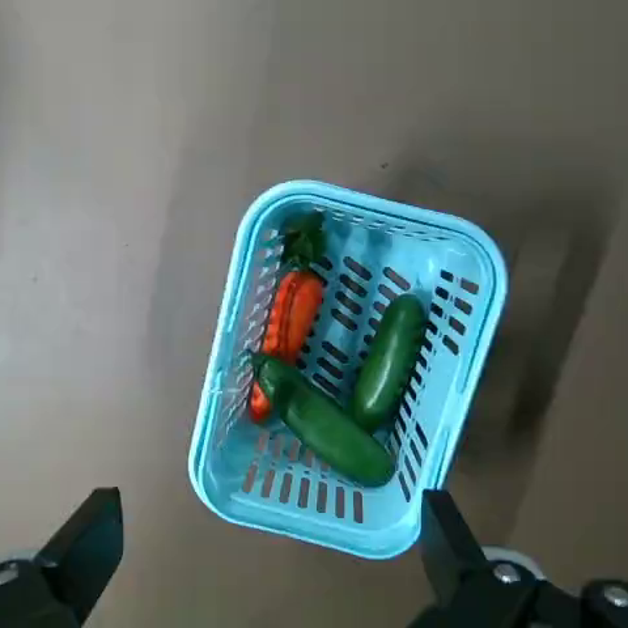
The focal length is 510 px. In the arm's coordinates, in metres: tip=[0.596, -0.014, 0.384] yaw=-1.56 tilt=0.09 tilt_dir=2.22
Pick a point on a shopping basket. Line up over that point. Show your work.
Shopping basket: pixel (458, 391)
Where the gripper would land: (321, 307)
Error right in the picture ≈ 0.110 m
Error up in the picture ≈ -0.043 m
Picture right, in the arm's axes = (cos(yaw), sin(yaw)) = (cos(-1.56), sin(-1.56)) = (0.011, -1.000)
Picture up, in the arm's axes = (-sin(yaw), cos(yaw)) = (1.000, 0.011)
Move = error right · picture right + error up · picture up = 0.110 · (0.011, -1.000) + (-0.043) · (1.000, 0.011) = (-0.042, -0.110) m
Target = tip + move = (0.596, -0.014) + (-0.042, -0.110) = (0.554, -0.124) m
Length of the move = √((-0.042)² + (-0.110)²) = 0.118 m
Lined up before the move (within 0.02 m)? 0.118 ≥ 0.02, so no
